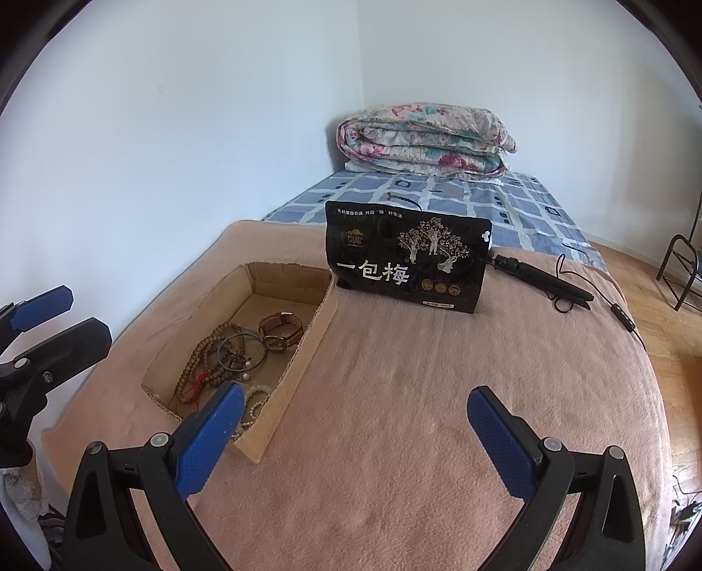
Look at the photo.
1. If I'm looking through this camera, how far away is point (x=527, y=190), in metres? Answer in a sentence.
In camera coordinates, point (x=527, y=190) has a depth of 0.925 m.
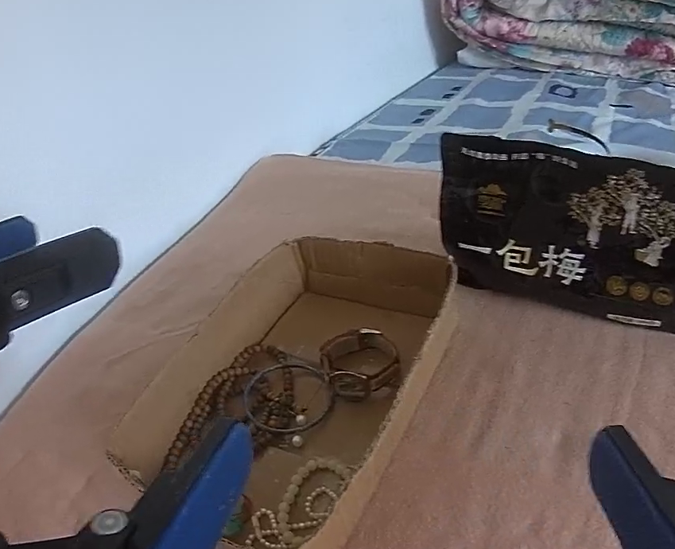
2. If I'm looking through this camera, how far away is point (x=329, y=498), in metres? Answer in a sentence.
In camera coordinates, point (x=329, y=498) has a depth of 0.292 m.
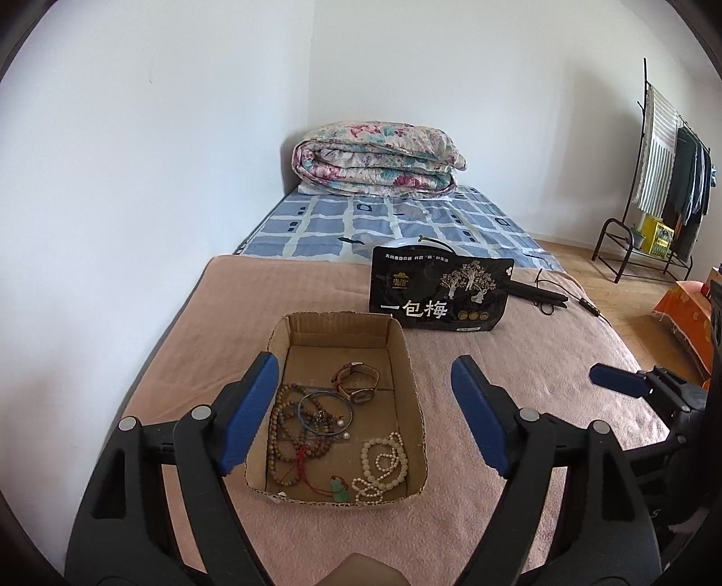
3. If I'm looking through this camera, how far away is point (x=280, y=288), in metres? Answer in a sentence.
In camera coordinates, point (x=280, y=288) has a depth of 0.540 m.
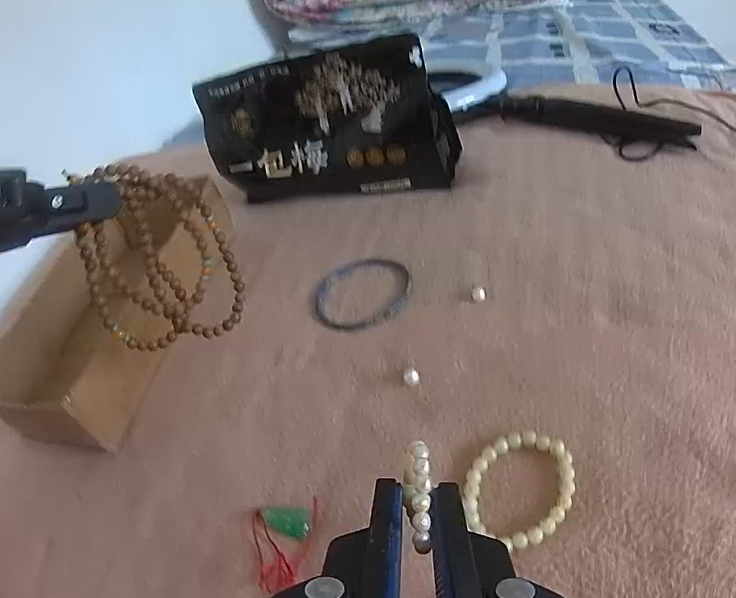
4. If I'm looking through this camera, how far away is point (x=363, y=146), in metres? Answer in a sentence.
In camera coordinates, point (x=363, y=146) has a depth of 0.423 m.
